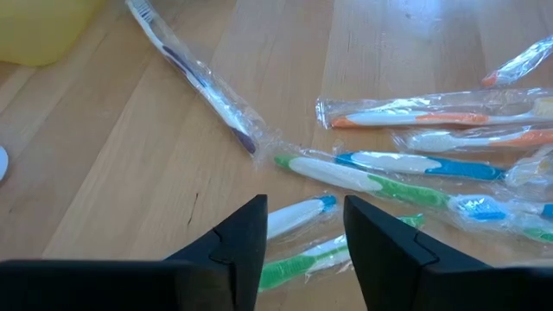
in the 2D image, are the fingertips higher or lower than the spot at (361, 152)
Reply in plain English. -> The fingertips are lower in the 2D image.
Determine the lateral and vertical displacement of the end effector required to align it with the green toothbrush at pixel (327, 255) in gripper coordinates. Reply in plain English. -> The sideways and vertical offset from the gripper's axis to the green toothbrush at pixel (327, 255) is 1.7 cm to the right and 4.9 cm down.
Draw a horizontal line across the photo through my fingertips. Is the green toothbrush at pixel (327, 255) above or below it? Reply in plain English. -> The green toothbrush at pixel (327, 255) appears below the fingertips in the photo.
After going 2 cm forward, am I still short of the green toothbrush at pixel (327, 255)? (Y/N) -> Y.
